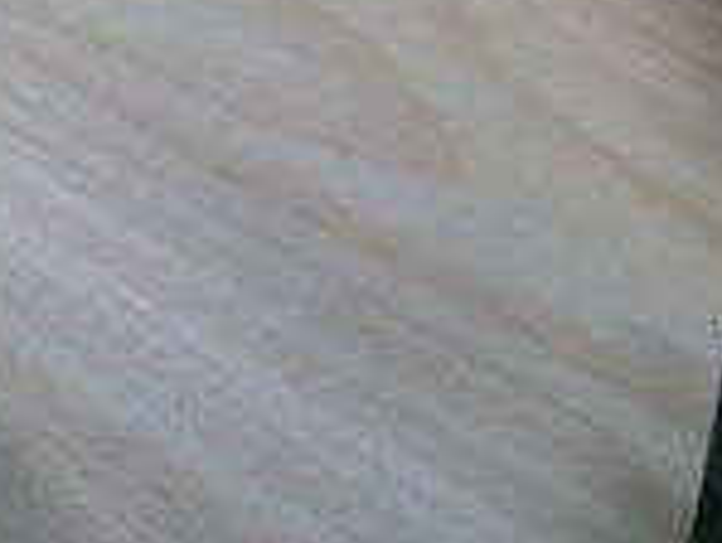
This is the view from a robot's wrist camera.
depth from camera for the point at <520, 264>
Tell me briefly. Somewhere near 12.5cm.
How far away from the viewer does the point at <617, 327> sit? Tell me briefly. Roughly 12.2cm.
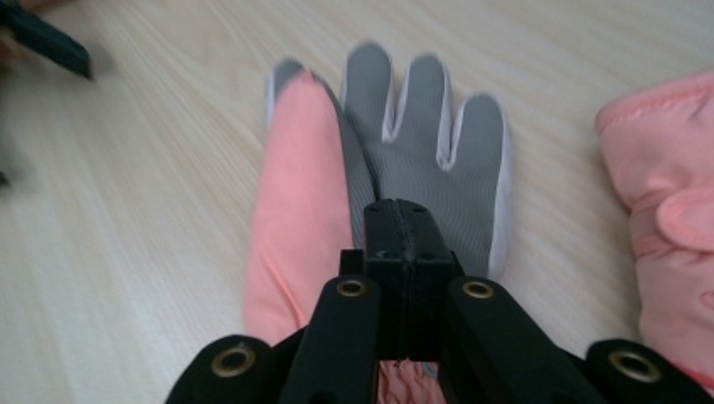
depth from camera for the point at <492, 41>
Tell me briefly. Somewhere near 21.7cm.
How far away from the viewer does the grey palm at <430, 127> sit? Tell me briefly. Roughly 18.9cm.
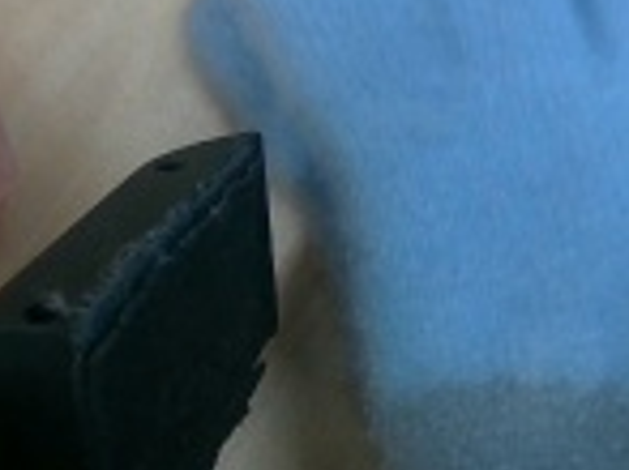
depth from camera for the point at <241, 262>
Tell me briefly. Somewhere near 8.8cm.
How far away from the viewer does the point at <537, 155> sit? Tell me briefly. Roughly 9.1cm.
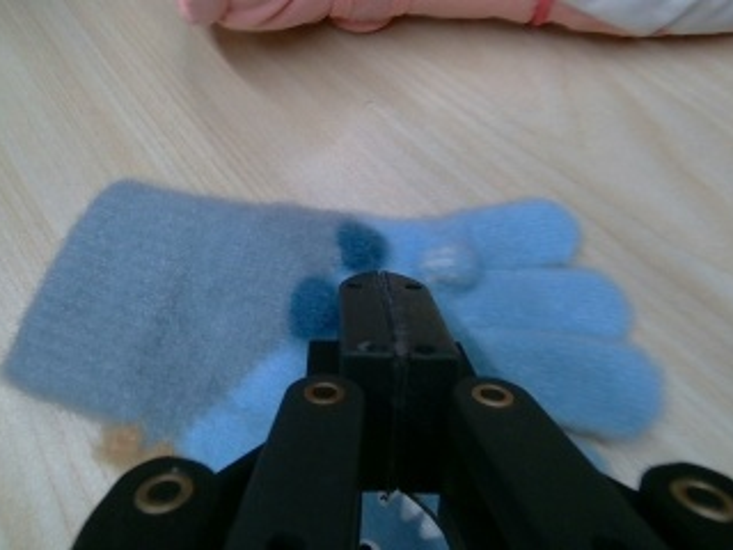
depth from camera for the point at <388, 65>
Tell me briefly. Somewhere near 15.1cm.
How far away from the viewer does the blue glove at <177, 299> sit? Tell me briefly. Roughly 12.2cm.
